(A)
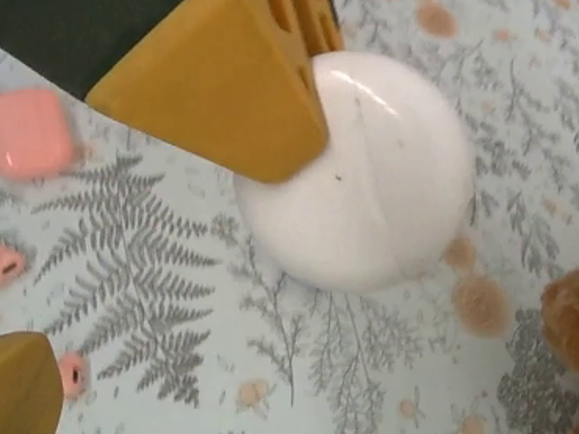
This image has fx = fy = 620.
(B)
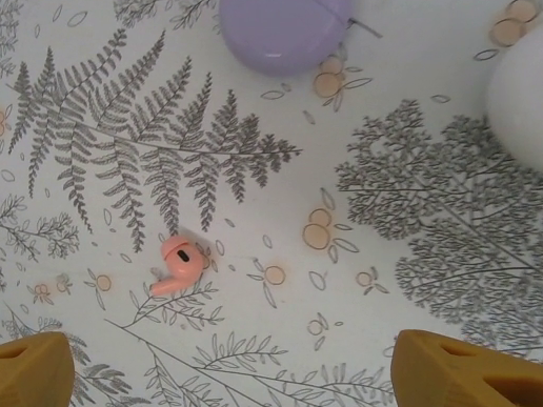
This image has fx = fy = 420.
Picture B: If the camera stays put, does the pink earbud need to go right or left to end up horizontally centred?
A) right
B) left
A)
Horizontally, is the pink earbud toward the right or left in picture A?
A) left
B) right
A)
